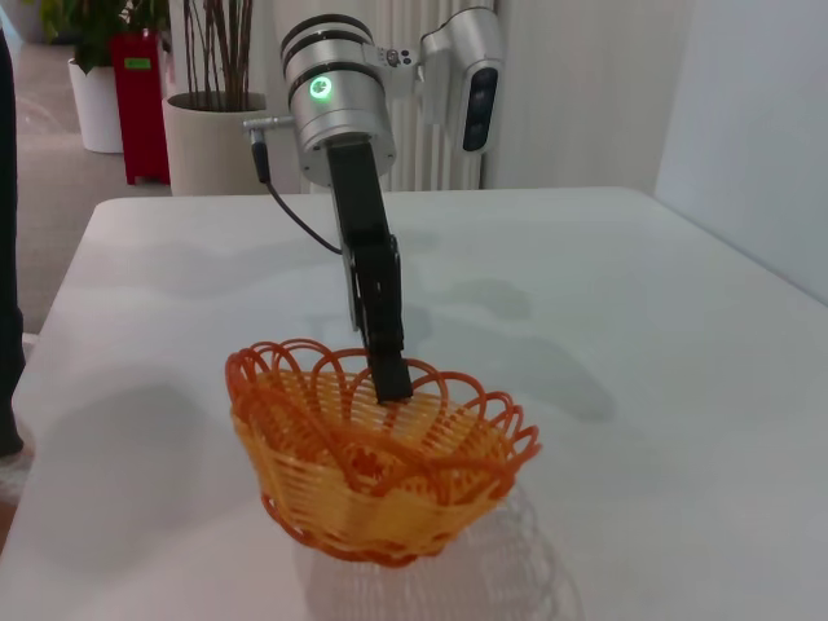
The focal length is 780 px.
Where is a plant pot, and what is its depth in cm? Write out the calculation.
Position in the image: (96, 100)
Edge pixels: (91, 72), (100, 152)
Span in pixels = sqrt((100 - 91)^2 + (152 - 72)^2) = 81 px
Physical span ≈ 35.6 cm
Distance from the camera = focal length * physical span / span in pixels = 780 * 35.6 / 81 = 342.8 cm
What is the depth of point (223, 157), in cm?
241.2
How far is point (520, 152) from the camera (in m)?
1.686
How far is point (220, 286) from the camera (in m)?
0.613
